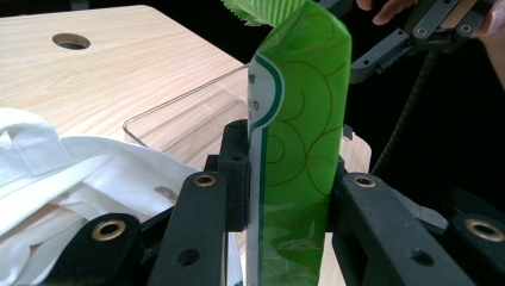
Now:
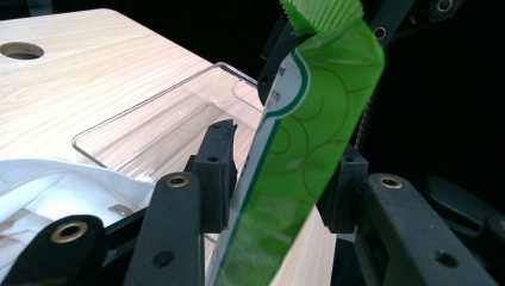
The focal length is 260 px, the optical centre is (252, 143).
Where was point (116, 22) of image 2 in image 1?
[153, 18]
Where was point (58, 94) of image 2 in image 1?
[102, 83]
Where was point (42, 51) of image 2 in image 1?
[88, 43]
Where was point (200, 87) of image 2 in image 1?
[231, 85]
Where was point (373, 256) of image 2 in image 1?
on the gripper
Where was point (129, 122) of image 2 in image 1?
[164, 113]
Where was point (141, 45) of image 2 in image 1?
[176, 41]
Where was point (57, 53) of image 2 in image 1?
[101, 44]
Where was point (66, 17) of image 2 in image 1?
[109, 11]
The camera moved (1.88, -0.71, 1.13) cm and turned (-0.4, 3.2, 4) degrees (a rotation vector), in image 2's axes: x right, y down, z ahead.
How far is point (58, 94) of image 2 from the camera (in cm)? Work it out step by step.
Match in image 1: (102, 83)
Lens distortion: small
With the camera's turn undone = (102, 83) rotated by (0.4, -3.2, -4) degrees = (78, 90)
Shift in x = 78 - 58 = 20 px
Pixels from centre = 78 - 252 = -174 px
Depth = (focal length · move right - pixels from centre · move ahead) / shift = (260 · 1.88 - (-174) · 1.13) / 20 = (488.8 - (-196.62)) / 20 = 685.42 / 20 = 34.3 cm
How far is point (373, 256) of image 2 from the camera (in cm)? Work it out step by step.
Match in image 1: it moves with the camera, so can't triangulate
Depth ≈ 7.3 cm
